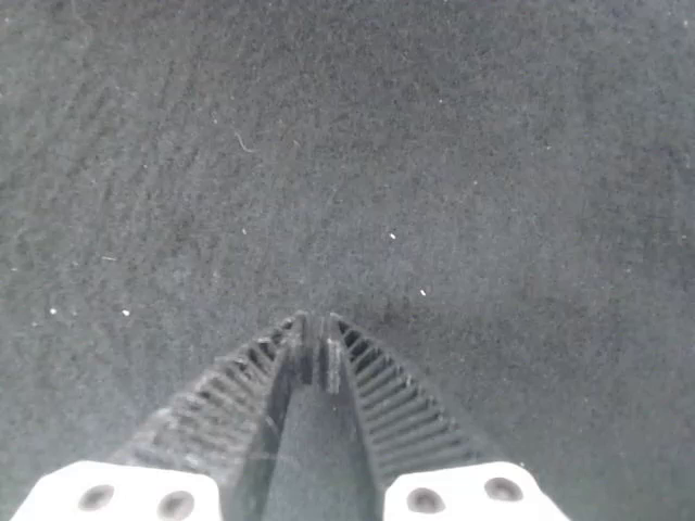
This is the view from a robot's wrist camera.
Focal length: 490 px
The camera is separated from the surface at column 328, row 172 by one hundred thirty-nine millimetres.
The estimated depth of the surface at column 263, row 270 from the camera is one hundred thirty-six millimetres.
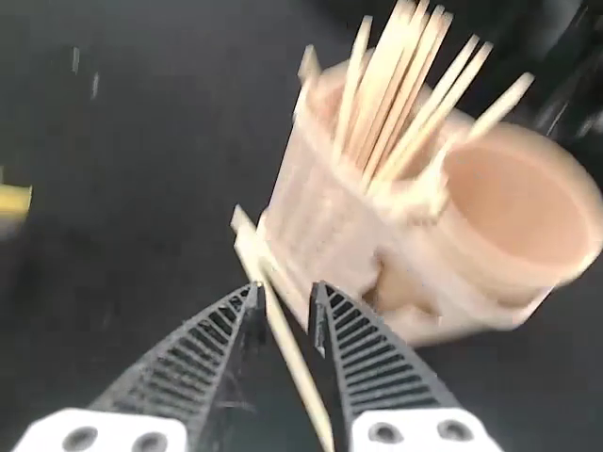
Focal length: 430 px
The camera is separated from the surface at column 483, row 351 by three hundred thirty-seven millimetres.
The estimated depth of the surface at column 64, row 180 from the camera is three hundred seventeen millimetres.
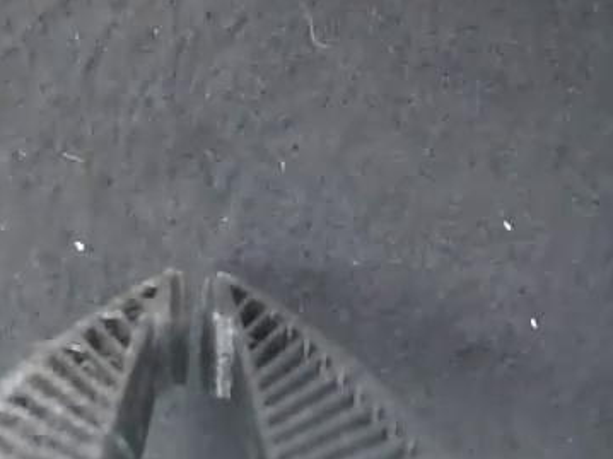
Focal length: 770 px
The camera is separated from the surface at column 564, row 352 by one hundred forty-six millimetres.
The estimated depth of the surface at column 354, row 391 from the camera is one hundred one millimetres.
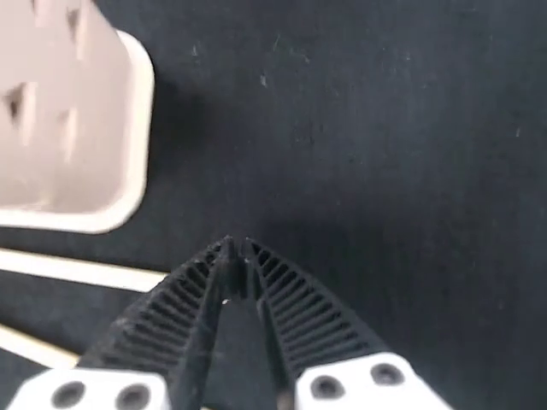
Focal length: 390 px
The camera is separated from the surface at column 528, row 299 by one hundred twenty-seven millimetres.
The estimated depth of the surface at column 445, row 373 from the camera is one hundred twenty-eight millimetres.
